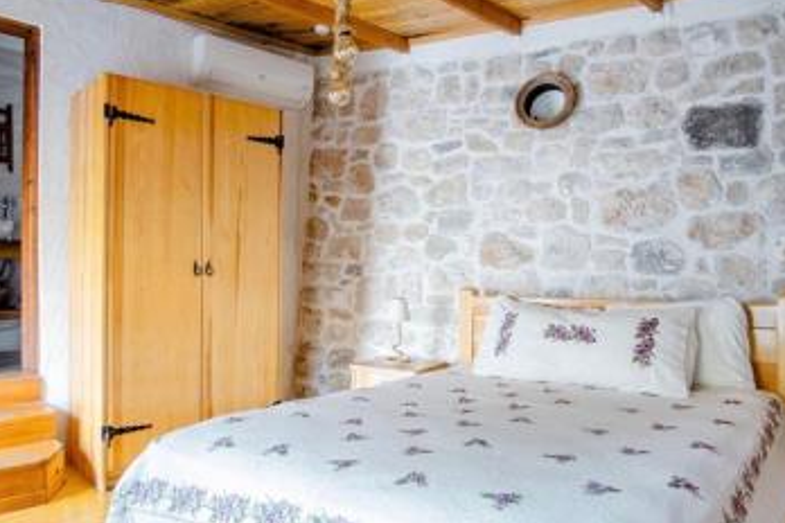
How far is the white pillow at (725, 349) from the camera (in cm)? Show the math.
Edge pixels: (725, 297), (725, 389)
Physical span: about 37.6 cm
Apparent span = 389 - 297 = 92 px
Focal length: about 710 px
Distance from the camera = focal length * physical span / apparent span = 710 * 37.6 / 92 = 290.2 cm
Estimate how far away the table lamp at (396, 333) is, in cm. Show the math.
Edge pixels: (397, 297), (399, 362)
Physical span: about 35.3 cm
Apparent span = sqrt((399 - 397)^2 + (362 - 297)^2) = 65 px
Distance from the camera = focal length * physical span / apparent span = 710 * 35.3 / 65 = 385.6 cm
